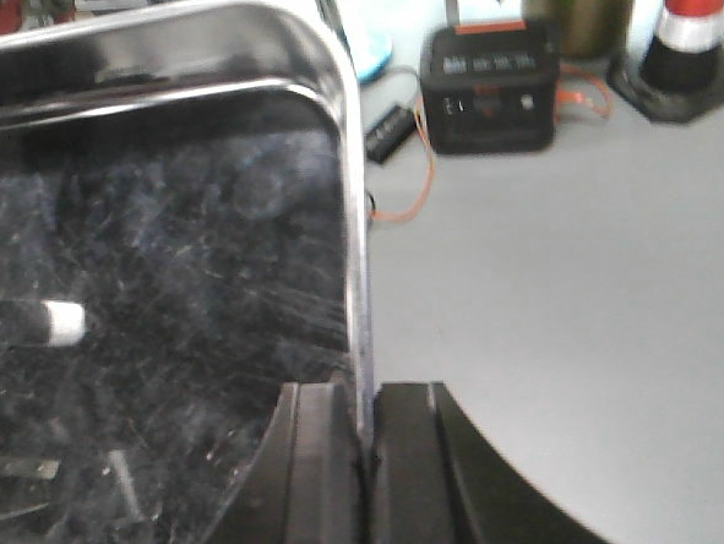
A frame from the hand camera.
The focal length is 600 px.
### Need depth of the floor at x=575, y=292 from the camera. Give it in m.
1.241 metres.

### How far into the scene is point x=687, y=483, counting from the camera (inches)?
40.4 inches.

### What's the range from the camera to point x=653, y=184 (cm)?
134.1 centimetres.

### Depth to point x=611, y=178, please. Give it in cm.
138.2 centimetres.

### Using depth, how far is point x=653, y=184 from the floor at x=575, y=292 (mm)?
328 millimetres.

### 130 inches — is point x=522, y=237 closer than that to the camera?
Yes.

